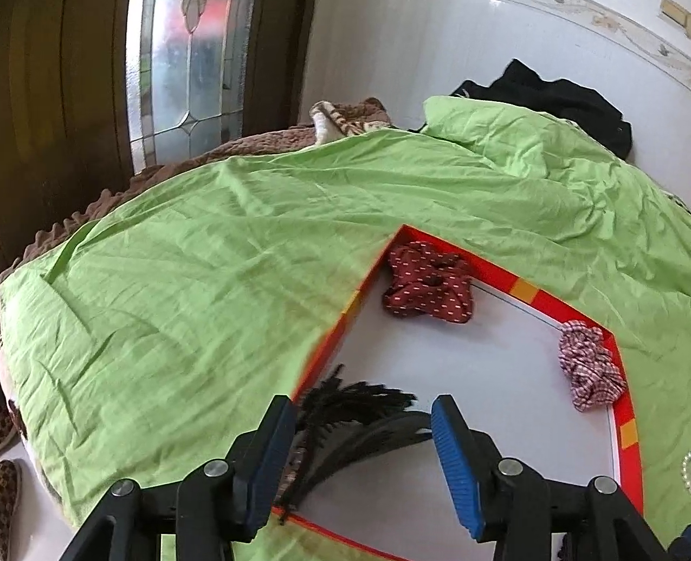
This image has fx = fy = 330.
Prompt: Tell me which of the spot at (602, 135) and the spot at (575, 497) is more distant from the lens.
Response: spot at (602, 135)

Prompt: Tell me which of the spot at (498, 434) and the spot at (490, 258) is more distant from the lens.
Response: spot at (490, 258)

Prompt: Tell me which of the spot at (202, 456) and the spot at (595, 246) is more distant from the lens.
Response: spot at (595, 246)

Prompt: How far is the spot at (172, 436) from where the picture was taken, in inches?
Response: 6.2

